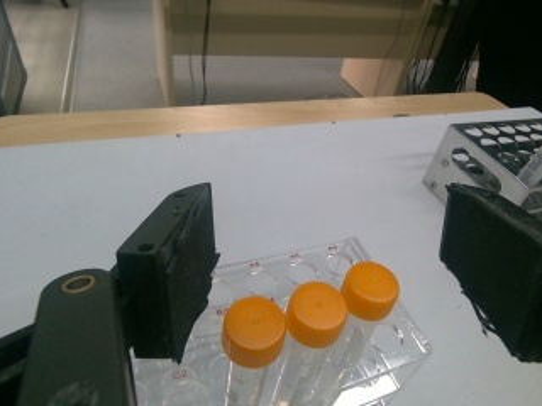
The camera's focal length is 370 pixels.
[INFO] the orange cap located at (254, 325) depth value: 11.7 cm.
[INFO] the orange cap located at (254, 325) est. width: 2.0 cm.
